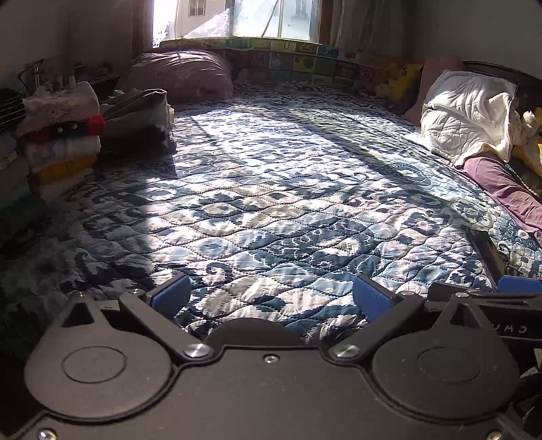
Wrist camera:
Q1. Are the camera and point (125, 278) separated by more than 40 centimeters? (yes/no)
A1. no

Q2. Are the camera and point (222, 154) separated by more than 30 centimeters? (yes/no)
A2. yes

Q3. Are the camera and point (325, 326) separated by more than 60 centimeters? (yes/no)
A3. no

Q4. Are the camera and point (451, 83) separated by more than 200 centimeters? (yes/no)
A4. no

Q5. Are the camera and point (447, 43) separated by more than 300 centimeters? (yes/no)
A5. no

